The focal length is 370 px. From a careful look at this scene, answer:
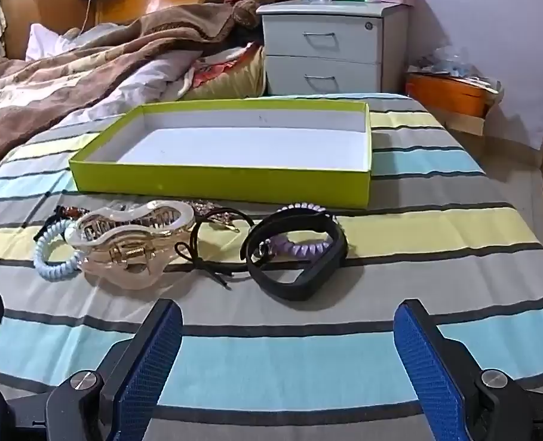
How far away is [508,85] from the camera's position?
1.144m

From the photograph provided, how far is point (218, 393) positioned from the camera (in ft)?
0.546

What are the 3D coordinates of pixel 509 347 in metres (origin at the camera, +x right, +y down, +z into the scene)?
(0.131, 0.071, 0.164)

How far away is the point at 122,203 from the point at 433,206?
26.1 cm

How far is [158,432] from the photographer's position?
0.149 meters

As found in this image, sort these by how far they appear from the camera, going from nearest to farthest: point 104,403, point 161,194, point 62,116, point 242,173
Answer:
point 104,403 → point 242,173 → point 161,194 → point 62,116

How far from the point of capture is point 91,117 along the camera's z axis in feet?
2.253

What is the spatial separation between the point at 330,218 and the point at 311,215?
1.3cm

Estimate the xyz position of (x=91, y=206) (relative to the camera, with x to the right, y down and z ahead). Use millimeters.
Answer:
(-166, -12, 310)

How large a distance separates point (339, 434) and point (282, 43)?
1.122m

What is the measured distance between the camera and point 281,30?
1.032 metres

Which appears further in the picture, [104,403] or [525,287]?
[525,287]

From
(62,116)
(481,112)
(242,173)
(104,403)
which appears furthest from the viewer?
(481,112)

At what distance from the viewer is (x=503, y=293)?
0.193m

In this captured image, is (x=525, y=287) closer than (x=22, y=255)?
Yes

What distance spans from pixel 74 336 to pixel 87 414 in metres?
0.156

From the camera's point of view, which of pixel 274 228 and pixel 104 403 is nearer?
pixel 104 403

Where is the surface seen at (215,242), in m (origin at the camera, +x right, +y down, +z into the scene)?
(-0.039, 0.016, 0.258)

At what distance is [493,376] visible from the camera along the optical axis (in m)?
0.070

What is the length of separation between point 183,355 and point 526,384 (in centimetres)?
18.5

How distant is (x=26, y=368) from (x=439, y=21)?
1.522m

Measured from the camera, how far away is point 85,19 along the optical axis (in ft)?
6.111

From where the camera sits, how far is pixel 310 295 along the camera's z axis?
0.209m
